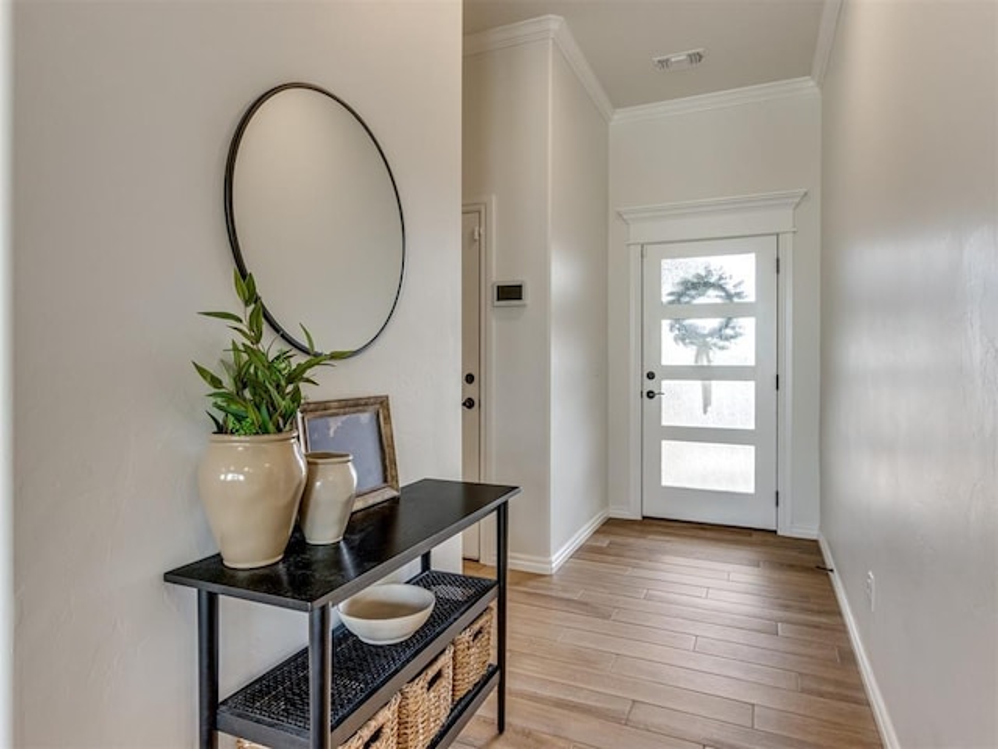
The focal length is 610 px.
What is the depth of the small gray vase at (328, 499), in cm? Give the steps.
Edge pixels: (333, 451), (323, 545)
Physical span ≈ 20.4 cm
Apparent span = √((333 − 323)² + (545 − 451)²) = 95 px
Depth = focal length × physical span ÷ apparent span = 610 × 20.4 ÷ 95 = 131.0 cm
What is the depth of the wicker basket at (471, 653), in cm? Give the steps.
Edge pixels: (493, 604), (454, 701)
Physical span ≈ 30.2 cm
Apparent span = √((493 − 454)² + (701 − 604)²) = 105 px
Depth = focal length × physical span ÷ apparent span = 610 × 30.2 ÷ 105 = 175.4 cm
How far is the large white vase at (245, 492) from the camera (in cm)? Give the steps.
Edge pixels: (251, 436), (251, 569)
Physical span ≈ 24.6 cm
Apparent span = 569 − 436 = 133 px
Depth = focal length × physical span ÷ apparent span = 610 × 24.6 ÷ 133 = 112.8 cm
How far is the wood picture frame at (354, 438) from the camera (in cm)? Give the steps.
Edge pixels: (355, 397), (355, 511)
Physical span ≈ 31.1 cm
Apparent span = 511 − 397 = 114 px
Depth = focal length × physical span ÷ apparent span = 610 × 31.1 ÷ 114 = 166.4 cm
